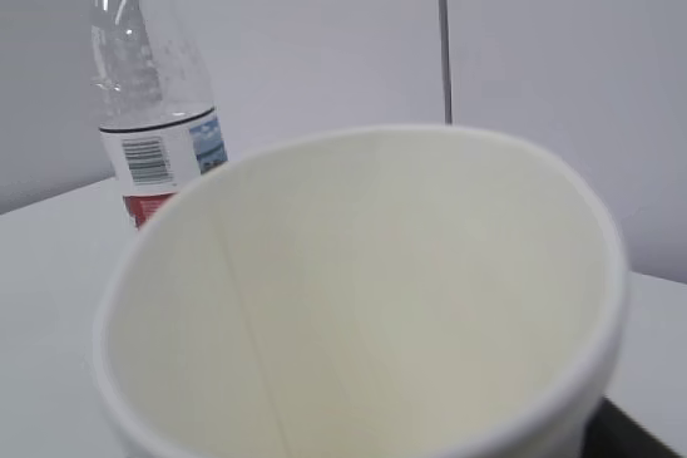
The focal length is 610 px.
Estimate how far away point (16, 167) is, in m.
0.67
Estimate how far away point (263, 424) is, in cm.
11.2
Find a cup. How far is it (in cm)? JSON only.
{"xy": [357, 335], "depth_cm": 13.3}
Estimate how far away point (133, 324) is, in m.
0.08
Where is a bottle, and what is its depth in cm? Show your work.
Pixel: (159, 128)
Edge pixels: (104, 116), (211, 90)
Span in the image = √((211 - 104)² + (116 - 90)²) = 110 px
Real span ≈ 5.9 cm
Distance = focal length × real span / span in the image = 610 × 5.9 / 110 = 32.7 cm
